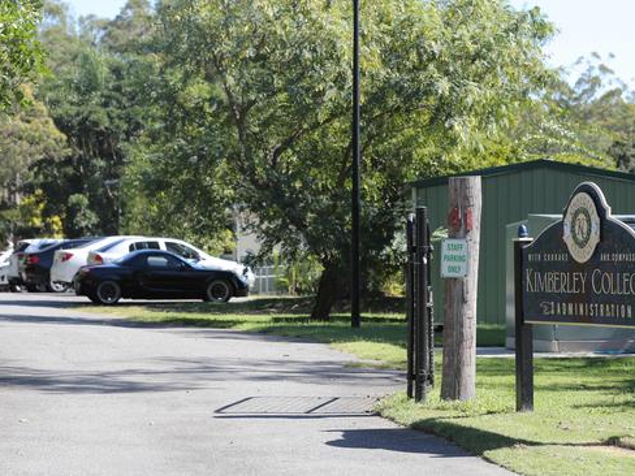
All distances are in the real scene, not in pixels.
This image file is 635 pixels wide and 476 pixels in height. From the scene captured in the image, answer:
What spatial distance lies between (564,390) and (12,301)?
2438 centimetres

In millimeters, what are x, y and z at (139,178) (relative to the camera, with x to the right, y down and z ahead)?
(-3859, -1286, 30434)

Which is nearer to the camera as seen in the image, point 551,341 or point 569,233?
point 569,233

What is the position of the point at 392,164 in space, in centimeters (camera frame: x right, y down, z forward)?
(162, -159, 3036)

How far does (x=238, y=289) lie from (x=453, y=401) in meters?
23.3

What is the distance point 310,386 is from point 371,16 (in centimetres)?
1469

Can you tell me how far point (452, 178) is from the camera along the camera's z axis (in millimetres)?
13181

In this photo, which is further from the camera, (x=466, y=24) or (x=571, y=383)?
(x=466, y=24)

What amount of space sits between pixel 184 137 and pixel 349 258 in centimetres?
433

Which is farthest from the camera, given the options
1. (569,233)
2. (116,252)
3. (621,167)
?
(621,167)

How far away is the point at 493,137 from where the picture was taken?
3053cm

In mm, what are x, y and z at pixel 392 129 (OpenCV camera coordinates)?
(1585, -2301, 29673)

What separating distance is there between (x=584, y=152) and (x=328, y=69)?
15.1m

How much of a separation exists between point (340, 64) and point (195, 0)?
3.31 meters

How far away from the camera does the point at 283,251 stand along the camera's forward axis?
3011 centimetres

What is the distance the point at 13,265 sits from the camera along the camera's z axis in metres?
47.6

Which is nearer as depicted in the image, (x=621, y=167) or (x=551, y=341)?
(x=551, y=341)

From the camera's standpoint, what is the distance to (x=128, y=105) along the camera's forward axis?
6443 cm

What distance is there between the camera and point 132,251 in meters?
36.2

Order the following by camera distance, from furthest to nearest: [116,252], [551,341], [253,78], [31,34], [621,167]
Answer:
[621,167] > [116,252] > [253,78] > [551,341] > [31,34]

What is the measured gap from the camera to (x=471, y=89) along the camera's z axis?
93.2 feet

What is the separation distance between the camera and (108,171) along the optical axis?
64.8m

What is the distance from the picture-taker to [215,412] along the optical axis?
13.4 metres
